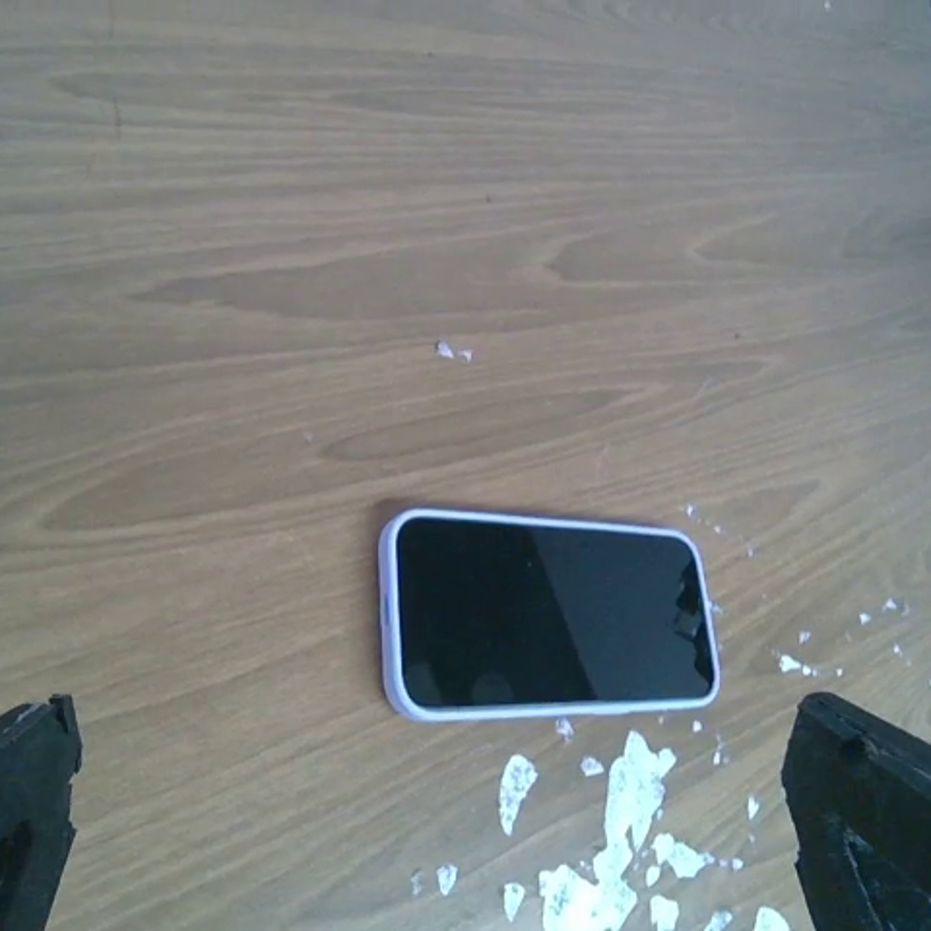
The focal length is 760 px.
[INFO] gap fingertips the white case at x=388, y=563: 175 millimetres
[INFO] the phone at x=516, y=615 camera distance: 286 millimetres
[INFO] gripper lateral delta to the phone at x=516, y=615: 35 millimetres to the right
